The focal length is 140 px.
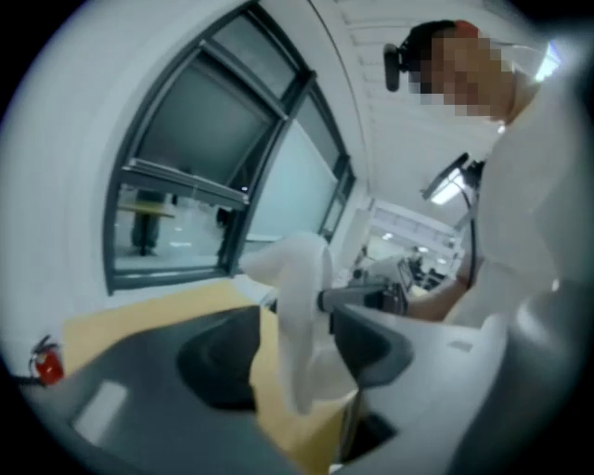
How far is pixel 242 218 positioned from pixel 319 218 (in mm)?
1549

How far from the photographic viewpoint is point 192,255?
0.994 meters

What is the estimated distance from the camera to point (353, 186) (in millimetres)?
3094

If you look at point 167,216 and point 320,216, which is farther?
point 320,216

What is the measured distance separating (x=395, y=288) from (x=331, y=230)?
2962mm

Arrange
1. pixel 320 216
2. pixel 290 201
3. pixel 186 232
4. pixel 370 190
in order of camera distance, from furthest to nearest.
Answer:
1. pixel 370 190
2. pixel 320 216
3. pixel 290 201
4. pixel 186 232

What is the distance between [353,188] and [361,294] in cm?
340.3

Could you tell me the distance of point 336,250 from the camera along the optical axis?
3.098 meters

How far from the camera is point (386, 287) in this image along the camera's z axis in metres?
0.192

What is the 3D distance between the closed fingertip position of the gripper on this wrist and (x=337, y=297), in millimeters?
66

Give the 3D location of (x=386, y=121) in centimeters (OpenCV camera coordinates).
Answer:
(119.4, -156.6, 137.3)

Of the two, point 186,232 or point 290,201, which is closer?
point 186,232

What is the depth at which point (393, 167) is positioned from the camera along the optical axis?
7.342ft

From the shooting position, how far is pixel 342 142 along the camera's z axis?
1997 mm

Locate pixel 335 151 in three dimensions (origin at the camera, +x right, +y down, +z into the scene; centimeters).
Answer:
(63.6, -144.5, 211.1)

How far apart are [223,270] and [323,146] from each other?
2.038 m

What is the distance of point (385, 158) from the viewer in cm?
210.3

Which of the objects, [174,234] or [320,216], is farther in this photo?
[320,216]

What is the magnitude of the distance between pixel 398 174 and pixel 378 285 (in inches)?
125.61

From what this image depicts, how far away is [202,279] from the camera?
3.329 feet

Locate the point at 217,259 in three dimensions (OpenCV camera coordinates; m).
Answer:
(-0.750, 0.210, 1.198)

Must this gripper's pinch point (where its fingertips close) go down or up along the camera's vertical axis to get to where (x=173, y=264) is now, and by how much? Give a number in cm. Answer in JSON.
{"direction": "down", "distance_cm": 16.5}

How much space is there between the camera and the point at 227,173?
1.063m

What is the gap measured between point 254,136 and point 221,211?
72.5 centimetres

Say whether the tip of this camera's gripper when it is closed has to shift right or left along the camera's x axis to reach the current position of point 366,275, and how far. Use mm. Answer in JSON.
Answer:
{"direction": "right", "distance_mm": 119}

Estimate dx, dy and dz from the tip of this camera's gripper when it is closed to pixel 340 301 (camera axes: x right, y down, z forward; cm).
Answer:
(4.3, 2.5, 4.7)

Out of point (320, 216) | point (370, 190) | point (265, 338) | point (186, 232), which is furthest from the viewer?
point (370, 190)
